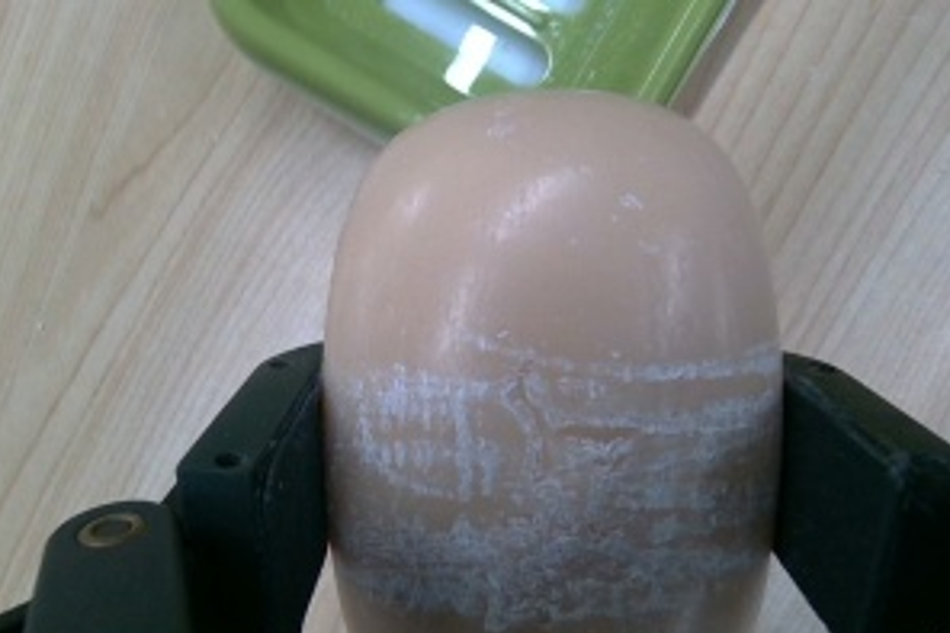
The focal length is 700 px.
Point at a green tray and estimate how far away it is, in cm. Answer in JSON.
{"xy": [441, 49], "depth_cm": 14.8}
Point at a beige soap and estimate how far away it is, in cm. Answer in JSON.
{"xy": [553, 380], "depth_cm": 6.6}
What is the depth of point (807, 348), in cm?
16.3
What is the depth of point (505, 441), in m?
0.067
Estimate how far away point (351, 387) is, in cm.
7.3
